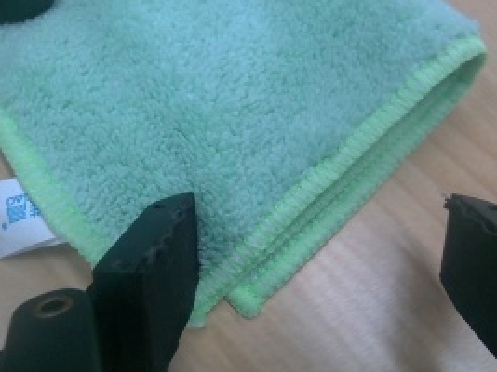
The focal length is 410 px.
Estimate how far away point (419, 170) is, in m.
0.12
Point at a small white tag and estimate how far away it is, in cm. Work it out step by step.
Position in the image: (19, 231)
Edge pixels: (4, 180), (31, 250)
Span in pixels = √((31 − 4)² + (250 − 180)²) = 75 px
Physical span ≈ 2.0 cm
Distance = focal length × physical span ÷ span in pixels = 410 × 2.0 ÷ 75 = 10.9 cm
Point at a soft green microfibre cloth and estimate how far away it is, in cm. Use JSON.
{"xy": [250, 92], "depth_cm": 10.0}
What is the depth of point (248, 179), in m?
0.09
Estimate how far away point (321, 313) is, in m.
0.11
